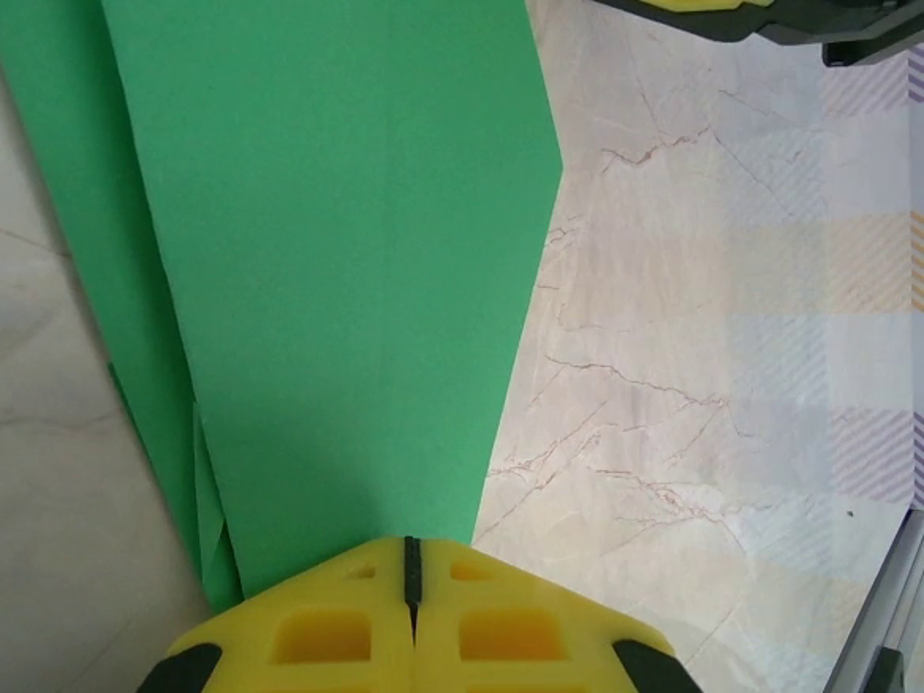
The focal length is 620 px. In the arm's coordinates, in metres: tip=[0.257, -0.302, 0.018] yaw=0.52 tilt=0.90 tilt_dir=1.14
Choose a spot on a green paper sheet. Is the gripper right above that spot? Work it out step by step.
Green paper sheet: pixel (345, 133)
Going straight down, the gripper lands at: (386, 566)
Error right in the picture ≈ -0.011 m
Error up in the picture ≈ 0.065 m
Picture right, in the arm's axes = (cos(yaw), sin(yaw)) = (cos(0.52), sin(0.52)) = (0.868, 0.497)
Picture up, in the arm's axes = (-sin(yaw), cos(yaw)) = (-0.497, 0.868)
Move = error right × picture right + error up × picture up = -0.011 × (0.868, 0.497) + 0.065 × (-0.497, 0.868) = (-0.042, 0.051) m
Goal = tip + move = (0.257, -0.302) + (-0.042, 0.051) = (0.215, -0.251) m
Distance to move = √((-0.042)² + 0.051²) = 0.066 m
Lined up (within 0.02 m)? 0.066 ≥ 0.02, so no
